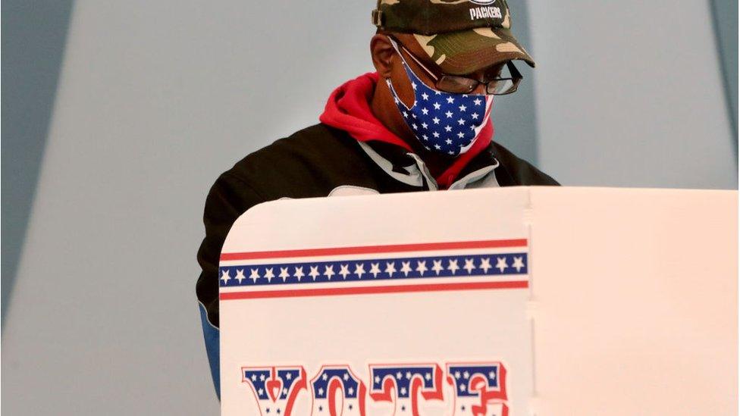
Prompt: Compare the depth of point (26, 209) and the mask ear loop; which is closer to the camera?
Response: The mask ear loop is closer to the camera.

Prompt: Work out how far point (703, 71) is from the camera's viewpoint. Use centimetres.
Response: I'd estimate 232 cm.

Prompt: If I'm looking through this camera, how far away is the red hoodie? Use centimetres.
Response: It's about 187 cm away.

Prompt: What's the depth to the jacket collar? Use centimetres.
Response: Depth: 185 cm.

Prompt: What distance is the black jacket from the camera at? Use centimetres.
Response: Maybe 184 cm.

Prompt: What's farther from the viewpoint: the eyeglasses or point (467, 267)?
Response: I'd go with the eyeglasses.

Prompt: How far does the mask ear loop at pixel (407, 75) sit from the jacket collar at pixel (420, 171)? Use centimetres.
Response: About 12 cm, straight-line.

